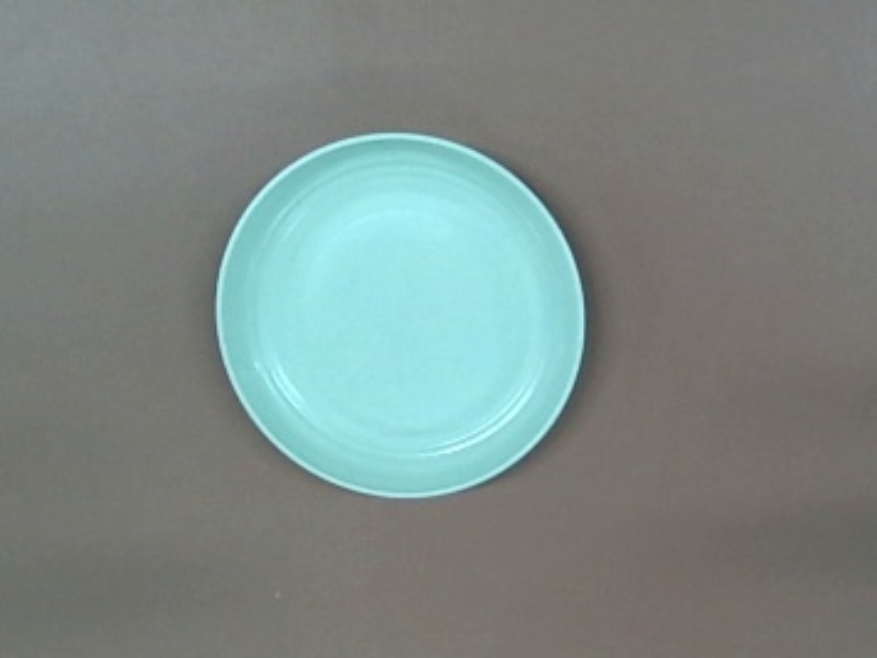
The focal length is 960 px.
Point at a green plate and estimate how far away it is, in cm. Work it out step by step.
Pixel: (397, 314)
Edges: (269, 184), (533, 449)
Size in pixels = √((533 − 269)² + (449 − 184)²) = 374 px
True size ≈ 20.0 cm
Distance = focal length × true size / size in pixels = 960 × 20.0 / 374 = 51.3 cm
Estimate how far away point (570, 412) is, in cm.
55.5
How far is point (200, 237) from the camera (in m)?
0.528
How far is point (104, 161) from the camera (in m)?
0.516
